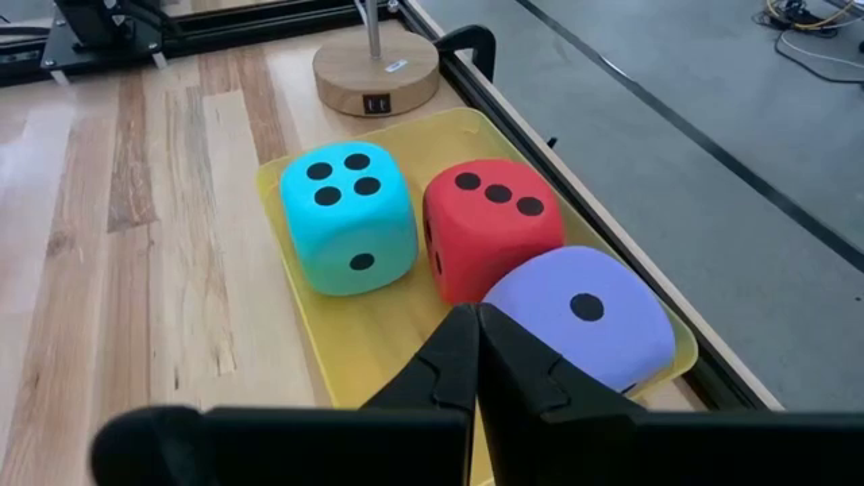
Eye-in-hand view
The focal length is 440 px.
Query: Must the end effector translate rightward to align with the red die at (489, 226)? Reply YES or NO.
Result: YES
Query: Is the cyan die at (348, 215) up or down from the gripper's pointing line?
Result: down
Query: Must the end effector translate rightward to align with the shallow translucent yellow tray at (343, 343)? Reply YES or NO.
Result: NO
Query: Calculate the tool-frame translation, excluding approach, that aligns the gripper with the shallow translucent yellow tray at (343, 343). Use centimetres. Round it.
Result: left by 7 cm, down by 11 cm
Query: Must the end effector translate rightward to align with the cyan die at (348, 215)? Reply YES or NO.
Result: NO
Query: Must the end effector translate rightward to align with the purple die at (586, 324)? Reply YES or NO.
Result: YES
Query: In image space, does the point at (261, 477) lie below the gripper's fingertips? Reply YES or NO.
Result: YES
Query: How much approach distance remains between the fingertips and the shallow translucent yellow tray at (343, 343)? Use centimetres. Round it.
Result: 16 cm
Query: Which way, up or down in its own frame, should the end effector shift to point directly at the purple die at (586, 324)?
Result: down
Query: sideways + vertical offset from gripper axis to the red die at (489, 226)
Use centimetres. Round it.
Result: right by 2 cm, down by 3 cm
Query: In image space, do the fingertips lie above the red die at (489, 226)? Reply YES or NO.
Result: NO
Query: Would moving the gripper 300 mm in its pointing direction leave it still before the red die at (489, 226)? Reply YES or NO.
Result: NO
